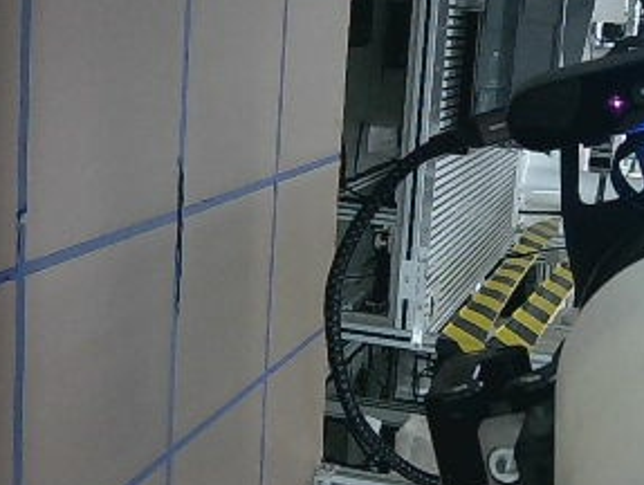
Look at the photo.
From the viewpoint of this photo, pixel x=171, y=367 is 104.9 cm away.
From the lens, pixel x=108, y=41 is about 85.3 cm away.
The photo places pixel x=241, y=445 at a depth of 125.4 cm.
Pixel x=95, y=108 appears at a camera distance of 85.0 cm.
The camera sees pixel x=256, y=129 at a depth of 116.5 cm.
